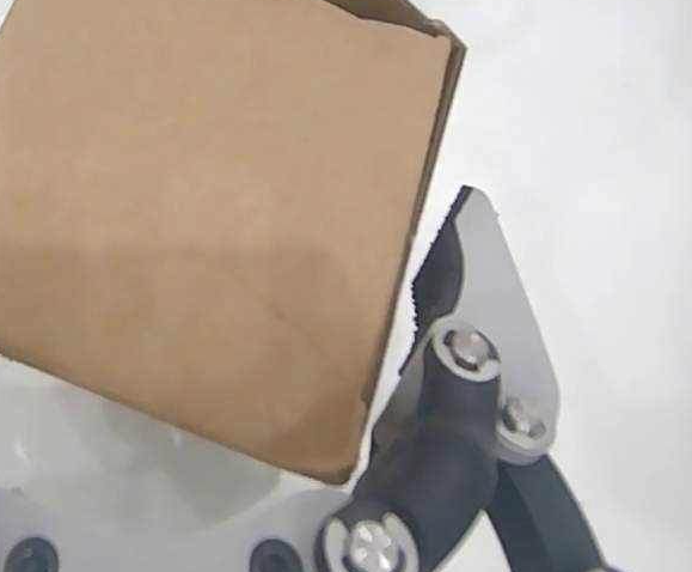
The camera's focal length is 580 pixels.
Seen from the camera, the spot at pixel [666, 501] lies at a depth of 198 mm.
The picture puts the spot at pixel [588, 108] at a depth of 222 mm.
Looking through the camera, the spot at pixel [613, 164] is about 219 mm away.
The spot at pixel [509, 505] lies at roughly 96 mm from the camera.
From where the picture was taken, the spot at pixel [657, 498] is about 197 mm away.
Of the spot at pixel [123, 125] and the spot at pixel [582, 385], the one nearer the lens is the spot at pixel [123, 125].
A string stretched from the spot at pixel [123, 125] to the spot at pixel [582, 385] would measure 157 mm.
